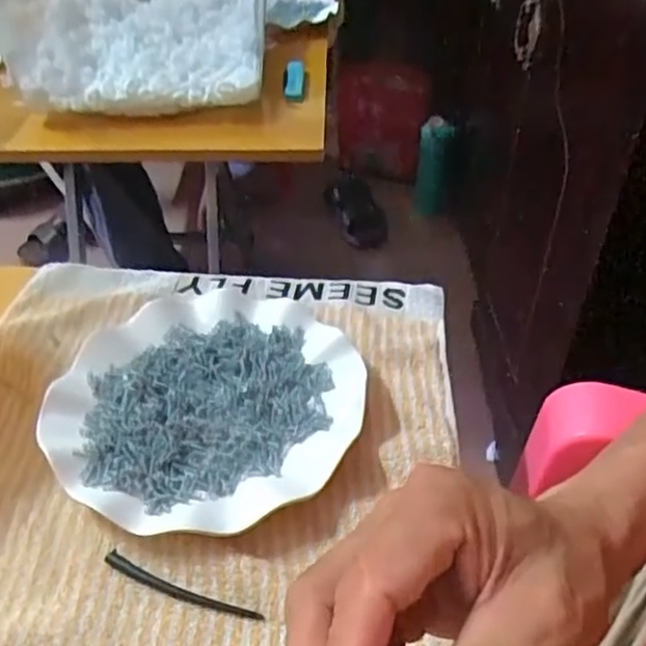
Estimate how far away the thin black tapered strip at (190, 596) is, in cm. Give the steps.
Opposite edges: (107, 553), (261, 621)
Actual span ≈ 8.3 cm
Span in the image = √((261 - 107)² + (621 - 553)²) = 168 px
Focal length ≈ 660 px
Depth = focal length · actual span / span in the image = 660 · 8.3 / 168 = 32.6 cm
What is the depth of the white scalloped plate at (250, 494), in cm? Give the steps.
Opposite edges: (38, 413), (364, 411)
Actual span ≈ 19.9 cm
Span in the image = √((364 - 38)² + (413 - 411)²) = 326 px
Depth = focal length · actual span / span in the image = 660 · 19.9 / 326 = 40.3 cm
